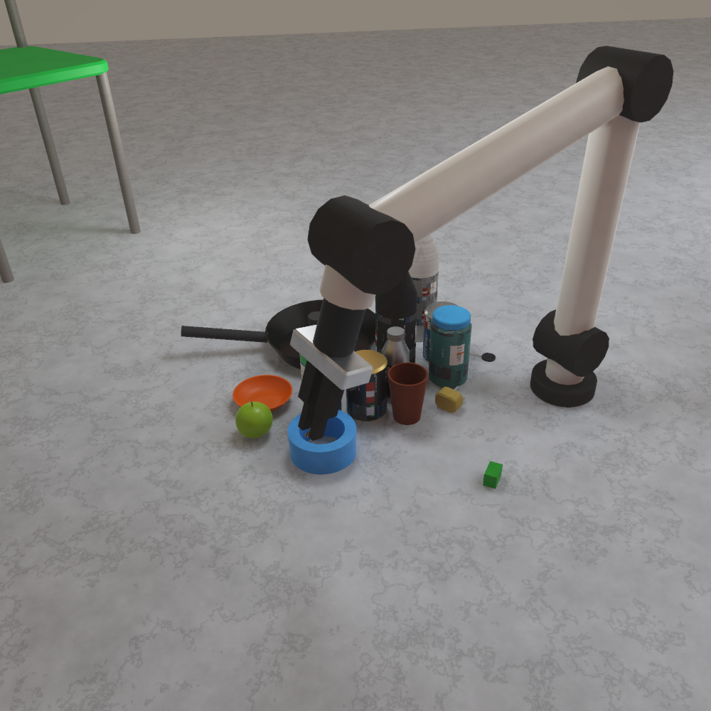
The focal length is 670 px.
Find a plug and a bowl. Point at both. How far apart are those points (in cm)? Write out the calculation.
Plug: pixel (449, 399), depth ~ 119.5 cm
Bowl: pixel (263, 391), depth ~ 127.4 cm
Gap across the image ~ 34.2 cm
Depth gap = 127.4 - 119.5 = 7.9 cm
Total distance = sqrt(gap across the image**2 + depth gap**2) = sqrt(34.2**2 + 7.9**2) = 35.1 cm
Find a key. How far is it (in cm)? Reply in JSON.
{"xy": [485, 356], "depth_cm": 135.5}
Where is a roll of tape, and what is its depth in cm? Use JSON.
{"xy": [326, 453], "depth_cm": 106.4}
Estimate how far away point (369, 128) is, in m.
2.794
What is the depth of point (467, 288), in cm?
160.6
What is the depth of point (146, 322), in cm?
150.8
